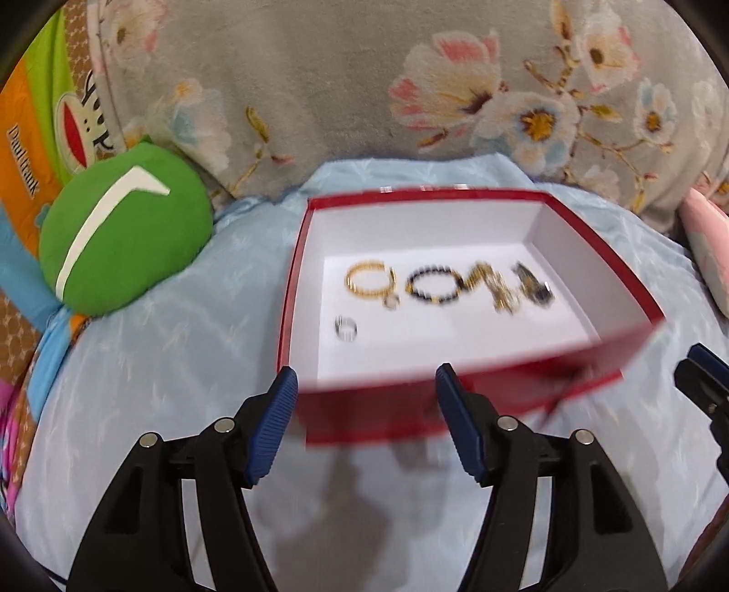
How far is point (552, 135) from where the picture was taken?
35.6 cm

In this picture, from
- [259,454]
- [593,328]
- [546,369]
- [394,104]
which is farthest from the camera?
[394,104]

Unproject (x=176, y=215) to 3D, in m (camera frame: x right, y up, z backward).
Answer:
(-0.309, 0.132, -0.372)

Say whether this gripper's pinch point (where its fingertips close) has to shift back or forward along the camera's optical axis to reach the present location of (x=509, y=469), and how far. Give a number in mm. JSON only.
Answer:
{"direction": "back", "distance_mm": 76}

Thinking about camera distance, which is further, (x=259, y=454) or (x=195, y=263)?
(x=195, y=263)

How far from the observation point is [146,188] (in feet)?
1.096

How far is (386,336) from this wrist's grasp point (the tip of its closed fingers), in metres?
0.142

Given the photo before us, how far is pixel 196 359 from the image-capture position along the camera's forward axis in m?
0.257

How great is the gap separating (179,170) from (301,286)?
386 millimetres

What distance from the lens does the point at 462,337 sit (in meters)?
0.263

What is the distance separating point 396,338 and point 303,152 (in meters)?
0.350

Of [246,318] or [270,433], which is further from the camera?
[246,318]

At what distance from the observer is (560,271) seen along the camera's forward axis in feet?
1.023

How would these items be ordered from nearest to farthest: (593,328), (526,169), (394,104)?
(593,328) < (394,104) < (526,169)

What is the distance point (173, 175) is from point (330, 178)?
0.285 metres

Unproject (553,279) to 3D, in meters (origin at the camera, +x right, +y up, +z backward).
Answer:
(0.253, 0.022, -0.314)

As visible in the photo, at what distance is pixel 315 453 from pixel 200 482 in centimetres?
16.1

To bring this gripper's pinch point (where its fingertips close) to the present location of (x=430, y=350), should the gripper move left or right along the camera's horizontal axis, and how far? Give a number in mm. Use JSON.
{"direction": "right", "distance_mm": 62}

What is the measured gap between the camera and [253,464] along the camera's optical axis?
63mm

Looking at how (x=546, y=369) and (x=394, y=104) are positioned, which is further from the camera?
(x=394, y=104)

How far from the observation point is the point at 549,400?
191 mm

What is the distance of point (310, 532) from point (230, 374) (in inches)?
6.50

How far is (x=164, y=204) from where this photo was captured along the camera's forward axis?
14.02 inches

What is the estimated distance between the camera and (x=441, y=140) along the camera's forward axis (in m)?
0.408

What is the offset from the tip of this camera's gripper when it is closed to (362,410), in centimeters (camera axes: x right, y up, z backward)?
(-0.1, -3.3, -2.5)

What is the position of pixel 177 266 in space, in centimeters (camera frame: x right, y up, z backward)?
(-30.4, 4.8, -38.1)

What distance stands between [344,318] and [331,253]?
110 mm
